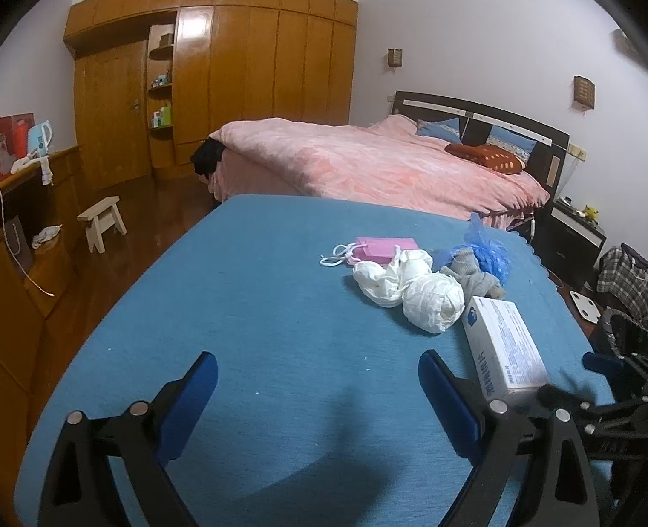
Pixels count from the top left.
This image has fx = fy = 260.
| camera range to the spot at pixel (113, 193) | 2.10m |
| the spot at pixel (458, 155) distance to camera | 1.44m |
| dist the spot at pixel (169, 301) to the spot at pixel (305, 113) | 3.32m |
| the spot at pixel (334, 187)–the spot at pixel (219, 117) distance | 2.60m |
